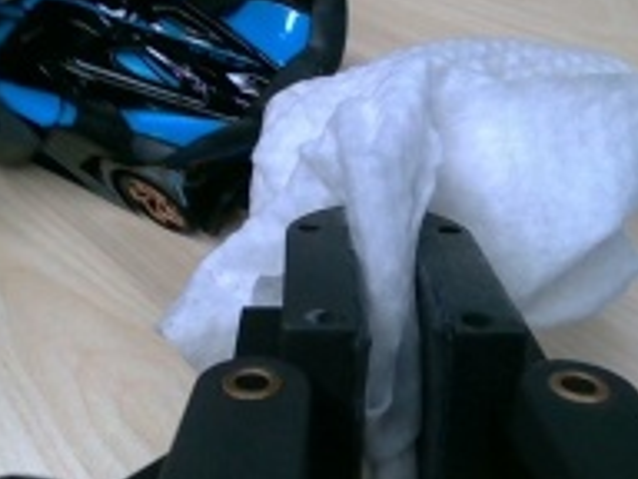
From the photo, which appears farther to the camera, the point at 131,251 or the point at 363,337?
the point at 131,251

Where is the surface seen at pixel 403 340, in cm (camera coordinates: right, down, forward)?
(1.0, 1.2, 8.7)

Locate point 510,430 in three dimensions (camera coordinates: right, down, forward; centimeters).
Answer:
(1.9, 1.9, 7.2)

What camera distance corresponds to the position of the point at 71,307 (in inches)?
6.93

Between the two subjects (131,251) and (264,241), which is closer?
(264,241)

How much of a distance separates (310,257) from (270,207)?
2.2 centimetres

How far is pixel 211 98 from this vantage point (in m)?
0.179

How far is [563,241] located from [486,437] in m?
0.039

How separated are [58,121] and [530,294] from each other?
12.8 cm

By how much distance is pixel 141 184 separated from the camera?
0.178 metres

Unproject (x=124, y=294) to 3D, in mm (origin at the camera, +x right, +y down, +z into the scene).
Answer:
(-48, 13, 176)

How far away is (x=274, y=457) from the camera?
0.194 feet

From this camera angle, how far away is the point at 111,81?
18.5 centimetres

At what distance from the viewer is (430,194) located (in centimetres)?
9.7

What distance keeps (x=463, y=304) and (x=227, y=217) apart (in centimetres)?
11.5

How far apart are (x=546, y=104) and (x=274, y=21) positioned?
0.093 metres

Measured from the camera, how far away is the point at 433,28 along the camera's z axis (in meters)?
0.213

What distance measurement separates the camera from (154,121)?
0.174 metres

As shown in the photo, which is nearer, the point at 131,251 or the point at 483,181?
the point at 483,181

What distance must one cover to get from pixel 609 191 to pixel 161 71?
12.0 cm

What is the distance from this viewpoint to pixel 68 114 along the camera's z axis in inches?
7.08

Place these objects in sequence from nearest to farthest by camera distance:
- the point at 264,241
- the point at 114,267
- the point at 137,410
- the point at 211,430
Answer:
the point at 211,430 < the point at 264,241 < the point at 137,410 < the point at 114,267

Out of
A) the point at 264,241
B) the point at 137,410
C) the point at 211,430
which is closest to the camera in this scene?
the point at 211,430
